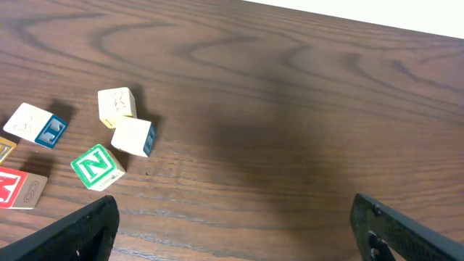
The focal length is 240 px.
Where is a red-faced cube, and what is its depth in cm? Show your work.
Position in the image: (22, 184)
Endpoints: (20, 208), (24, 171)
Span in the image = sqrt((24 - 20)**2 + (208 - 171)**2) = 37 px
True span ~ 3.2 cm
Depth = focal length * true span / span in the image = 240 * 3.2 / 37 = 20.8 cm
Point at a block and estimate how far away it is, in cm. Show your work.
Position in the image: (34, 124)
Endpoints: (29, 141), (42, 109)
Span in the image = sqrt((42 - 29)**2 + (141 - 109)**2) = 35 px
True span ~ 3.1 cm
Depth = focal length * true span / span in the image = 240 * 3.1 / 35 = 21.3 cm
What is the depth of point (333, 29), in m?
0.344
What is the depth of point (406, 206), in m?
0.266
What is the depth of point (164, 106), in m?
0.270
